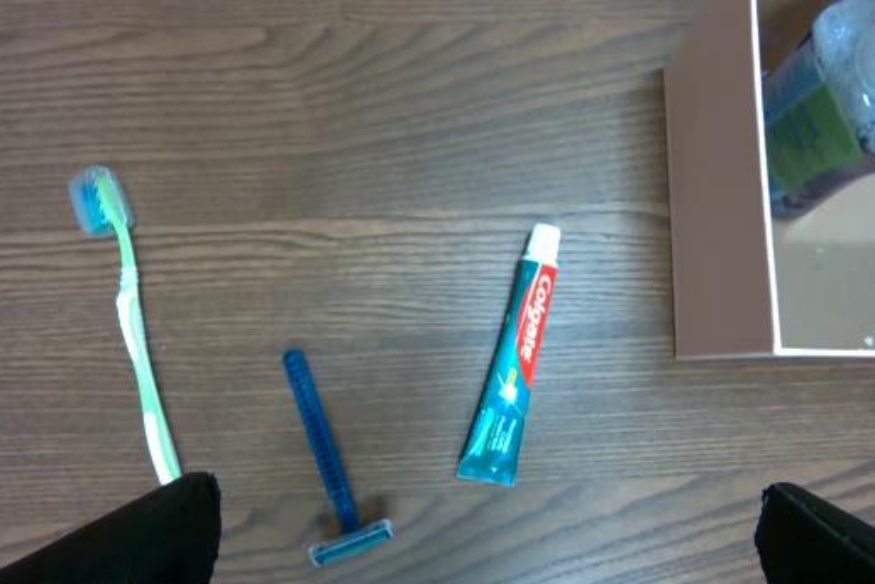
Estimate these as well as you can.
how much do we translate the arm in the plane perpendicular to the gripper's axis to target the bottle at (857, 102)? right 0.161 m and up 0.047 m
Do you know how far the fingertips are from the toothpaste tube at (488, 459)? 0.211 m
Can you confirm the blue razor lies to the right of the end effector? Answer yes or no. no
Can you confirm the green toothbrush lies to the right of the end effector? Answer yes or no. no
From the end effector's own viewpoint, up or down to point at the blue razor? down
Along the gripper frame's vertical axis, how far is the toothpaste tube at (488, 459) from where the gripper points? down 0.135 m
